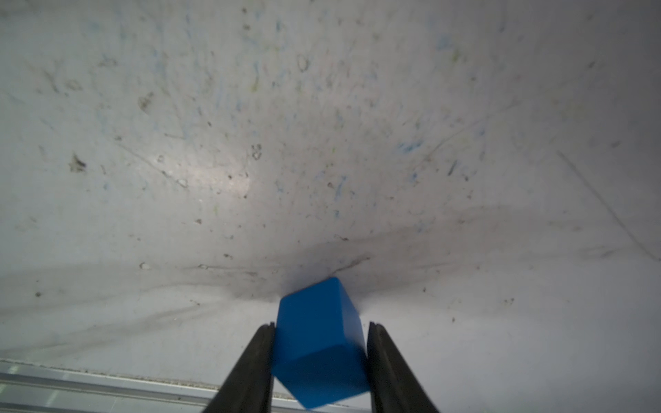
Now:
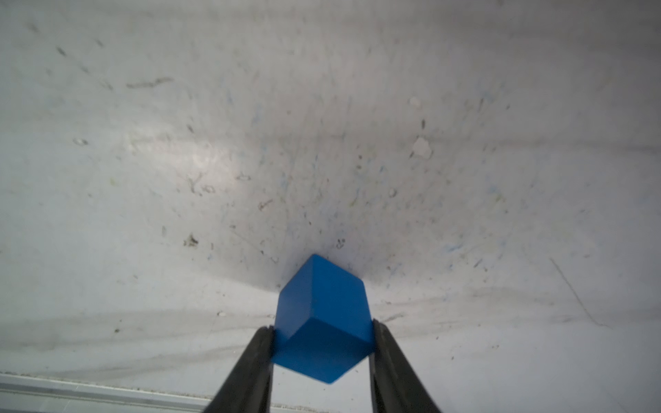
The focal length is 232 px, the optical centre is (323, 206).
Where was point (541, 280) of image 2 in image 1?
[553, 190]
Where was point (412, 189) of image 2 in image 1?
[329, 55]
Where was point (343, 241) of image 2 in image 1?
[259, 147]
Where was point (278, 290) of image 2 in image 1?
[201, 229]
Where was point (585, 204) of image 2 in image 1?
[593, 52]
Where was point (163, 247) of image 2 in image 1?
[49, 176]
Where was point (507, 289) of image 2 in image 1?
[505, 209]
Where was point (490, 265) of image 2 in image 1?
[472, 171]
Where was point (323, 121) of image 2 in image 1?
out of view
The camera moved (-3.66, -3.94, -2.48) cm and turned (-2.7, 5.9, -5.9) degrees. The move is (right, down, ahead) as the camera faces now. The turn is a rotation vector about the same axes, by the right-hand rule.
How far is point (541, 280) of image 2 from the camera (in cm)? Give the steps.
In image 1: (553, 190)
Lens distortion: small
Corrected for the turn = (553, 190) rotated by (2.7, -5.9, 5.9) degrees = (511, 201)
Parallax in y = 201 − 280 = -79 px
Pixels from centre = 201 − 206 = -5 px
Depth = (focal length × move down − pixels from centre × move ahead) ÷ parallax = (232 × (-3.94) − (-5) × (-2.48)) ÷ (-79) = (-914.08 − 12.4) ÷ (-79) = -926.48 ÷ (-79) = 11.7 cm
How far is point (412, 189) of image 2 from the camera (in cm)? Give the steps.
In image 1: (329, 55)
Lens distortion: small, but non-square pixels can throw off triangulation
Estimated depth ≈ 9.3 cm
